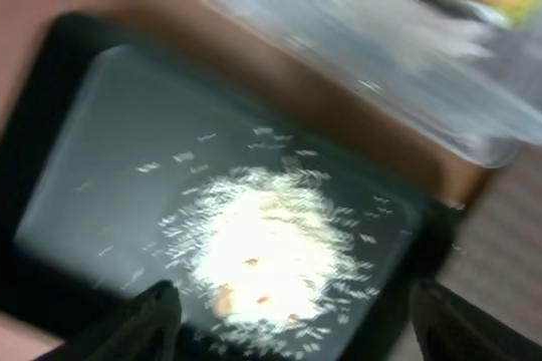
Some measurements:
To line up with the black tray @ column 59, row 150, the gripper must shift left.
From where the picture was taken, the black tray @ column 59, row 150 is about 21.8 cm away.
